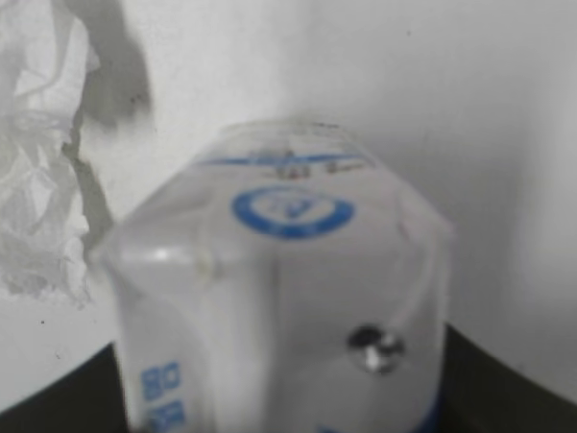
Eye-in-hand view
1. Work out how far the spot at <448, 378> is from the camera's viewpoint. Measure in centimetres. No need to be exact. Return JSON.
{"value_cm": 7}
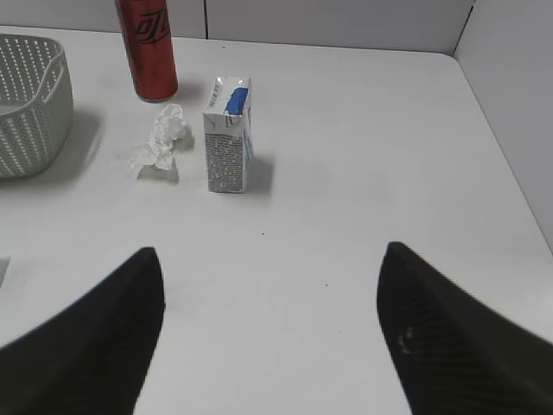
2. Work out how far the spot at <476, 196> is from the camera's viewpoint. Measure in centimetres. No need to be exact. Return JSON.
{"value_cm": 46}
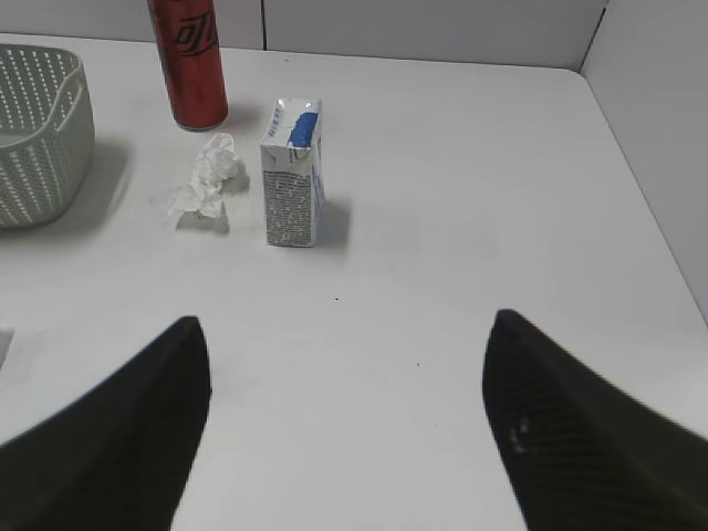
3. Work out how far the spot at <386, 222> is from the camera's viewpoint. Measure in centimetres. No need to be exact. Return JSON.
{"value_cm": 48}
